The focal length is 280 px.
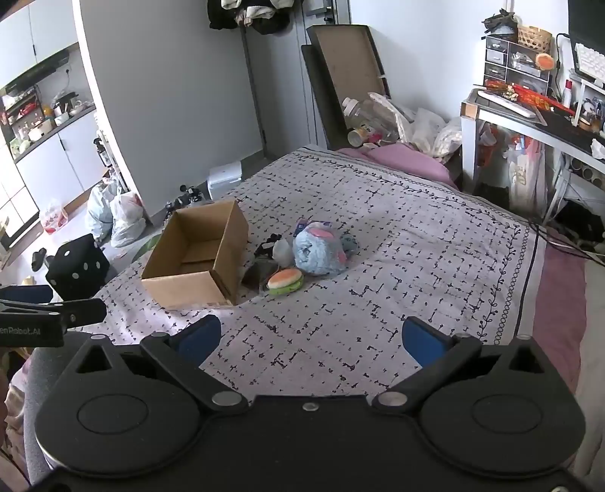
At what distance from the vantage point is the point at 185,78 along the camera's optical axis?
1236 millimetres

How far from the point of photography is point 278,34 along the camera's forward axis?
3.920 ft

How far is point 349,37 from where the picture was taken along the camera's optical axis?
86.8 centimetres

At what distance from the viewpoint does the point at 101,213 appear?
136.0cm

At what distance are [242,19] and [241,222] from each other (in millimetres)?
1240

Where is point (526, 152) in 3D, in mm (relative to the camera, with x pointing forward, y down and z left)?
(678, -316, -702)

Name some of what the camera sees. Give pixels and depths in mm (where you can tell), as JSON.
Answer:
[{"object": "open cardboard box", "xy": [197, 265]}, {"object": "blue plush", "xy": [320, 250], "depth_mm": 464}, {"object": "burger-shaped toy", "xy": [286, 280], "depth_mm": 460}, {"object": "cluttered desk", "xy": [529, 114], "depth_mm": 436}]

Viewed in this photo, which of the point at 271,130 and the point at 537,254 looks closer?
the point at 537,254

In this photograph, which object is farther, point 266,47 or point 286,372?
point 266,47

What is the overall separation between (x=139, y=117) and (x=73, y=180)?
4.532 feet

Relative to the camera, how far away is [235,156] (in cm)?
175.1

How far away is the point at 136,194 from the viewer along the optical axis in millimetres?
1379

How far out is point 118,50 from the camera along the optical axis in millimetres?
869

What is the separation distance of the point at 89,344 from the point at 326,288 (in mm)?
416

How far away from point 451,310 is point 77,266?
144.7cm

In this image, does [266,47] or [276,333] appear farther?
[266,47]

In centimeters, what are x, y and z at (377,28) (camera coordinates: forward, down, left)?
(88.4, -92.0, -27.5)

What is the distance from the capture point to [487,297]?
1.366ft
